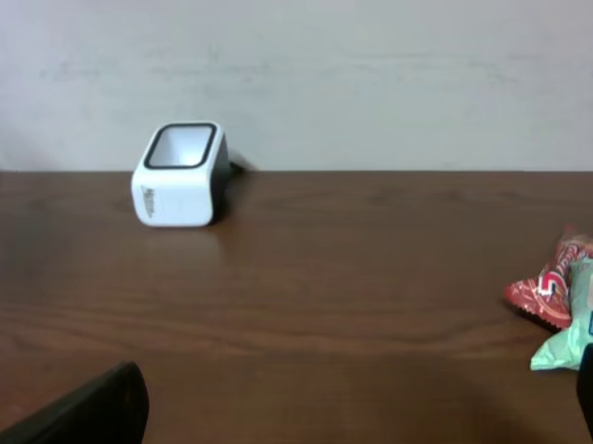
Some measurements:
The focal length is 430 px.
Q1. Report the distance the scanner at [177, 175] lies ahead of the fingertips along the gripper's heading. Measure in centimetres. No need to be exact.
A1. 37

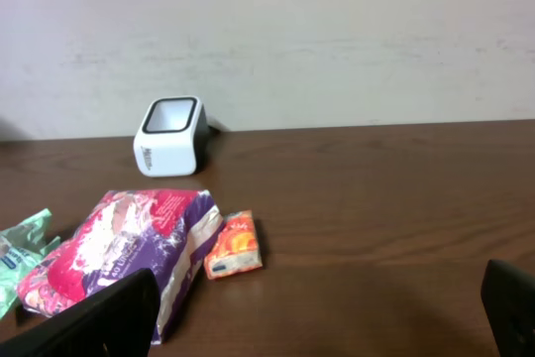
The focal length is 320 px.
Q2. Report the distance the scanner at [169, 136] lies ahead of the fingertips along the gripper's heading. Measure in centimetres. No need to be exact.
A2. 36

